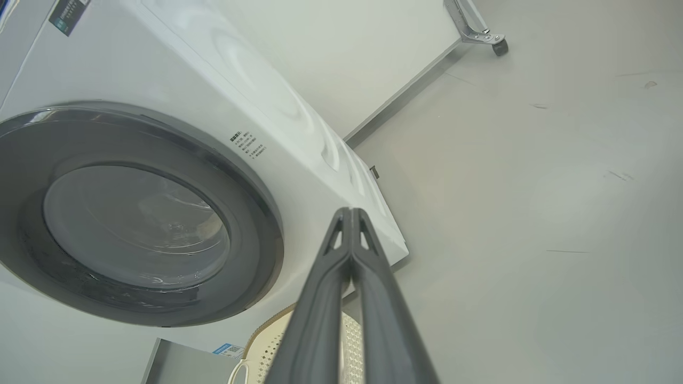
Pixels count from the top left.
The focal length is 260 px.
The image puts the spot at x=99, y=362 at a depth of 842 mm.
The spot at x=604, y=62 lies at a distance from the spot at x=513, y=95 of about 179 mm.
As far as I can tell, the spot at x=93, y=127 is 293 mm from the camera.
The z-distance from the camera to the spot at x=513, y=95 is 655 mm.
